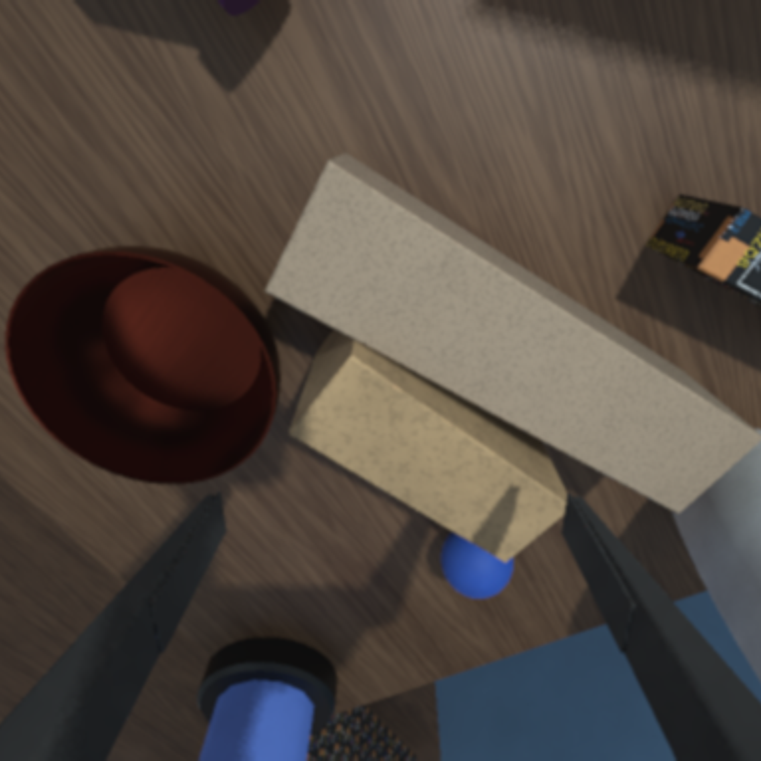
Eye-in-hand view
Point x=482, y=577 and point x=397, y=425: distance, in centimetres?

12.1

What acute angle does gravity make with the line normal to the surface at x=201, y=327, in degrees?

0

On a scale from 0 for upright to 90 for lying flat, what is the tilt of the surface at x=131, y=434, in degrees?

21

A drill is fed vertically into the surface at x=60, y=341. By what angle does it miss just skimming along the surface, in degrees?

24

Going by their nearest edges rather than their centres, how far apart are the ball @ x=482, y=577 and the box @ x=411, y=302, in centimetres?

7.4

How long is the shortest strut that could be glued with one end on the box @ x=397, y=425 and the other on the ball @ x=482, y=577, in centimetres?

3.2

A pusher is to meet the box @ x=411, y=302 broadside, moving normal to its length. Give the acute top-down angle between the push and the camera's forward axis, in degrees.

30

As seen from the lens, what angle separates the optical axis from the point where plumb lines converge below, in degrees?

27

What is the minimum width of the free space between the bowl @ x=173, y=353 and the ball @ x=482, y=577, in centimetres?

11.5

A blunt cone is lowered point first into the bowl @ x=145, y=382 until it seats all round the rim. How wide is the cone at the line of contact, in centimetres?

9.4

